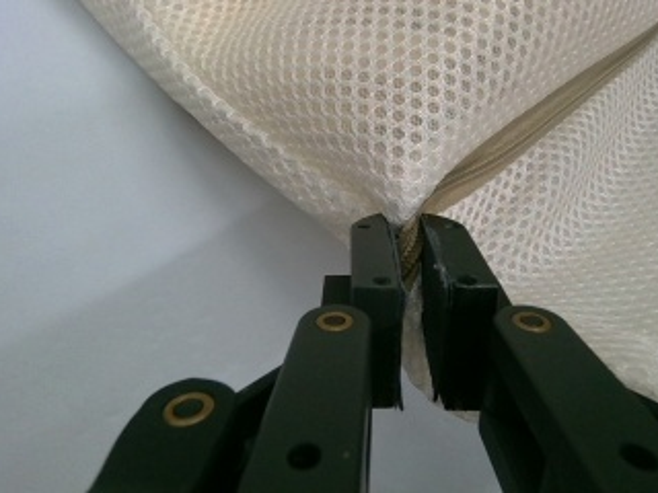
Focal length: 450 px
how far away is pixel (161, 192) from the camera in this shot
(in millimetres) Roughly 146 mm from the viewpoint.
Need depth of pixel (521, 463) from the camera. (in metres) About 0.064 m.
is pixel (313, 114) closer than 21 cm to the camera yes
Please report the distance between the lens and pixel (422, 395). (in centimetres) Depth: 14.4 cm.
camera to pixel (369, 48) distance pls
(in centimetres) Pixel (369, 48) sits about 12.1 cm away.
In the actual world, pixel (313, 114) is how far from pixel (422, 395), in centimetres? 9.4 cm or so.
